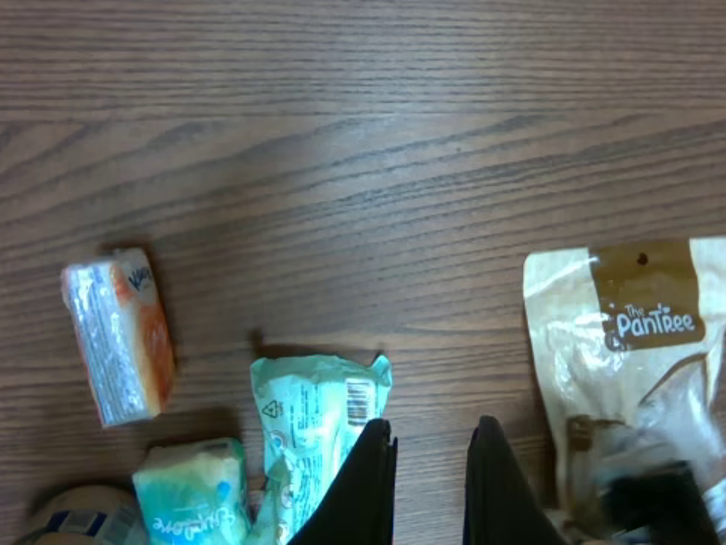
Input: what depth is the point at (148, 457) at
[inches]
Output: 11.0 in
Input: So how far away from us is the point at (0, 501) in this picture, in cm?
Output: 28.7 cm
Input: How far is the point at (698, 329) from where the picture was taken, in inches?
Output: 11.8 in
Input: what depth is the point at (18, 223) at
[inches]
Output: 10.3 in
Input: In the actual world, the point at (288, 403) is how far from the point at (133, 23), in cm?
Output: 20.8 cm
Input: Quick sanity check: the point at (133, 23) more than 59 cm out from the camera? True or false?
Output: false
